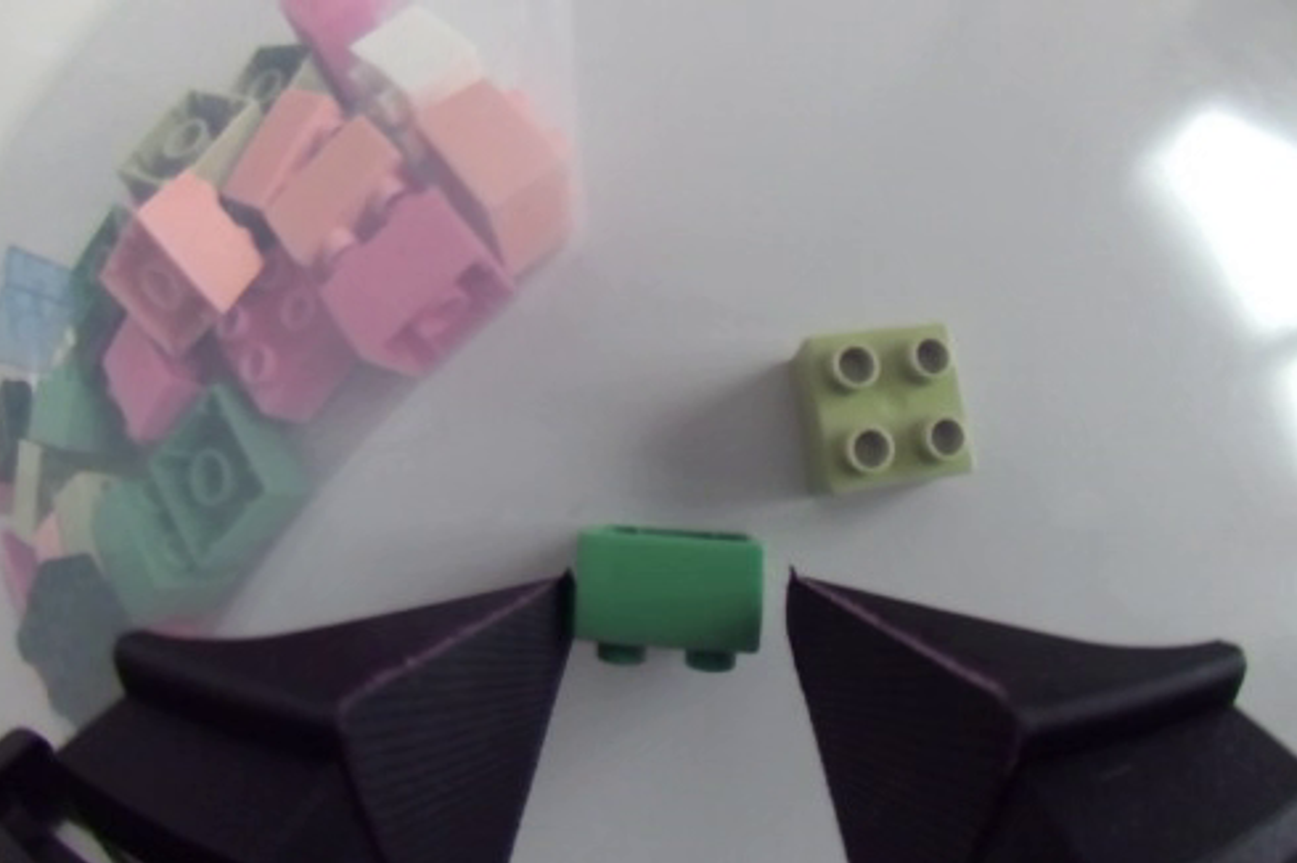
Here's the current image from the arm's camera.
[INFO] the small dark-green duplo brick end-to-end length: 0.031 m.
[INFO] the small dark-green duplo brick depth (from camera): 0.096 m.
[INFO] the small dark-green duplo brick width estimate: 0.021 m.
